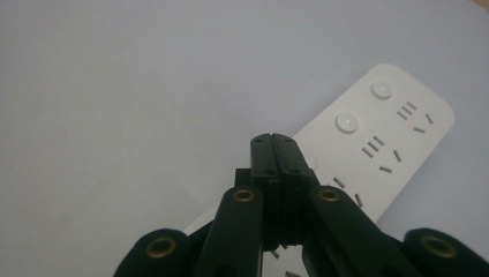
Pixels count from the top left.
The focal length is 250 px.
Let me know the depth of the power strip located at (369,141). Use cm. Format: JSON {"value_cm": 15.6}
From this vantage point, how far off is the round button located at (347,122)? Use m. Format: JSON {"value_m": 0.160}
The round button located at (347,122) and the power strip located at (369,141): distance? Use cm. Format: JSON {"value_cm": 1.7}
